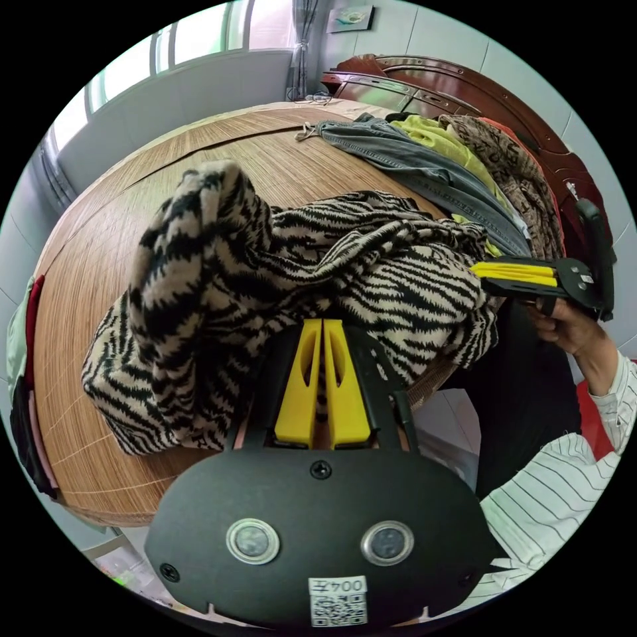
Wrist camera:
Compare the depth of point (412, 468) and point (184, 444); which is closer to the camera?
point (412, 468)

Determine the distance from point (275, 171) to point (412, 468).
about 0.455m

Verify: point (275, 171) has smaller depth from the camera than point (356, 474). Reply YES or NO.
NO

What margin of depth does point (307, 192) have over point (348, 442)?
about 0.215m

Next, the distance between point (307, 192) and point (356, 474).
about 0.360m

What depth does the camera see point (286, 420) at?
about 0.066m

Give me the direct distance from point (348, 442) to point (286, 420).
about 0.025m

